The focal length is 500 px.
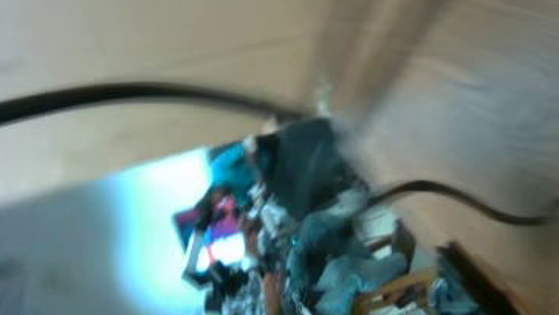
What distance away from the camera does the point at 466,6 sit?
346 millimetres

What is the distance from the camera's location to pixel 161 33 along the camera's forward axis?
685 millimetres

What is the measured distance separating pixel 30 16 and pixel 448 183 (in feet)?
1.718

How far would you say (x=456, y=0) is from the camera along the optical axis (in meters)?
0.357

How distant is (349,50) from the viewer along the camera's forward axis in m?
0.603

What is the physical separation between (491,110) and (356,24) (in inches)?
9.57

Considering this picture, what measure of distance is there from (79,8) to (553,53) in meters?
0.561

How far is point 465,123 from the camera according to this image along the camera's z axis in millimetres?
396

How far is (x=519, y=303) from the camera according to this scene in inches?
15.54

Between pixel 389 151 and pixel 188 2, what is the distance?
332mm

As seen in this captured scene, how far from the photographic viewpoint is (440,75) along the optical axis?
409mm

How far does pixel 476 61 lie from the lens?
1.163ft

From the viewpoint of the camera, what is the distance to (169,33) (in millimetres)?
688

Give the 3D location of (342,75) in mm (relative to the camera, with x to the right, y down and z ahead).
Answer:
(85, -108, 658)

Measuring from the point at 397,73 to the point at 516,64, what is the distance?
0.188 metres

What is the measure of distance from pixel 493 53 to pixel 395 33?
148 mm

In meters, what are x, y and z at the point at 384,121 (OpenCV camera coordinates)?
(0.121, -0.041, 0.567)

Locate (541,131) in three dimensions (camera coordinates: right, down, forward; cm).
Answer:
(16.8, -1.7, 30.6)
